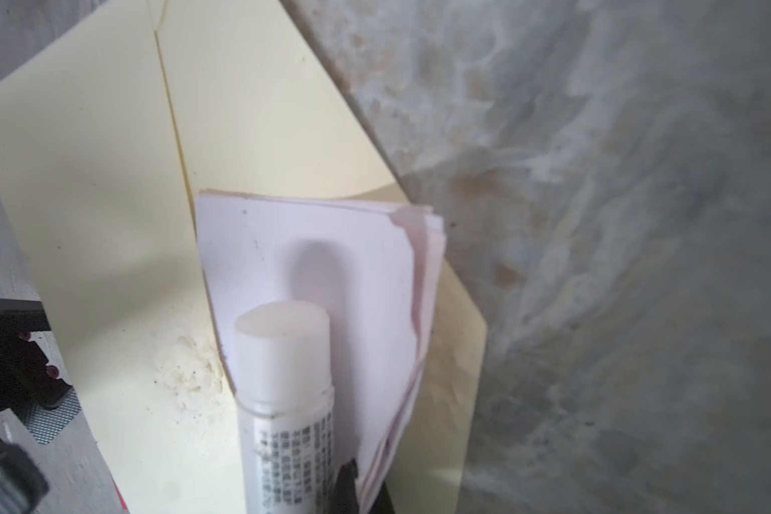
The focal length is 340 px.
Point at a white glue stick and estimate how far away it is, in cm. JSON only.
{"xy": [287, 464], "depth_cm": 8.4}
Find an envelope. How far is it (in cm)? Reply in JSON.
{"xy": [183, 95], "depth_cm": 10.1}
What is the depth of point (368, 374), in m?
0.086
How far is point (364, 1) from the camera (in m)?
0.068
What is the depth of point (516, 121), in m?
0.058
